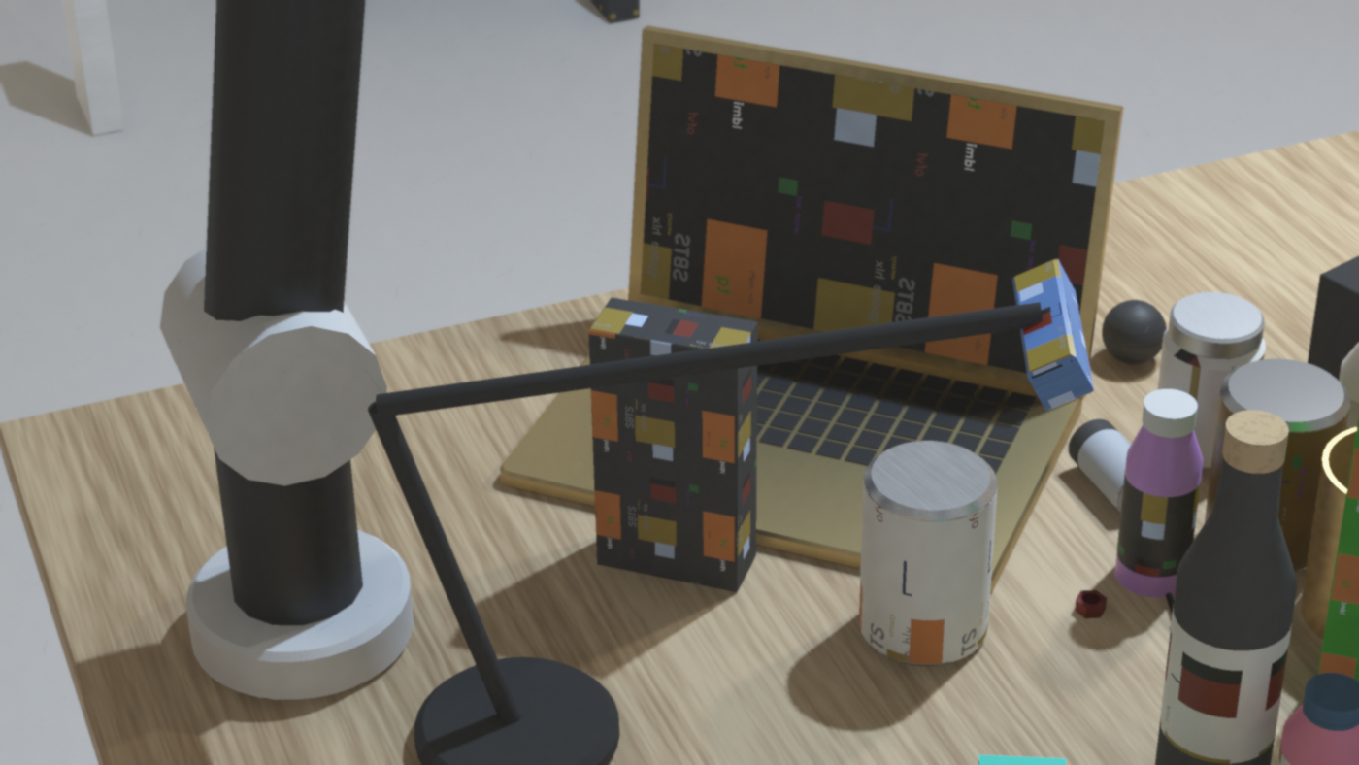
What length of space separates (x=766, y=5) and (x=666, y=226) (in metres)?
2.399

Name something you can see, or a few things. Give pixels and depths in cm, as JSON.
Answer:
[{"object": "nut", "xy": [1090, 604], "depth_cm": 153.0}, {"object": "ball", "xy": [1134, 331], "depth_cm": 172.7}]

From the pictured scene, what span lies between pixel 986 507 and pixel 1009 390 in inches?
10.69

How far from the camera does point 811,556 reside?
1.581 m

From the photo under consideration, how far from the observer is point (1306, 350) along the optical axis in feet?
5.795

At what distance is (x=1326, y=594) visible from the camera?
1.498m

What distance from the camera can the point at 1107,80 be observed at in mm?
3893

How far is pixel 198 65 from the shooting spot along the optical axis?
396.7 centimetres

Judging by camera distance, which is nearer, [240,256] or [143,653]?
[240,256]

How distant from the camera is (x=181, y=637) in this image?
1528 mm

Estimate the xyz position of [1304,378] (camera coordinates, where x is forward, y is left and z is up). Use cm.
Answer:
(154.1, -36.5, 0.3)

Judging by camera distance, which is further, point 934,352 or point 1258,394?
point 934,352

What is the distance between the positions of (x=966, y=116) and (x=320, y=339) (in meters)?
0.492

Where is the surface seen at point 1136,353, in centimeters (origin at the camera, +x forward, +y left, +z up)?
(173.3, -30.0, 1.9)

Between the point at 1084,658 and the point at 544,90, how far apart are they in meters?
2.491

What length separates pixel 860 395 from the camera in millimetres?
1705

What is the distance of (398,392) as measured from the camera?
132.3cm
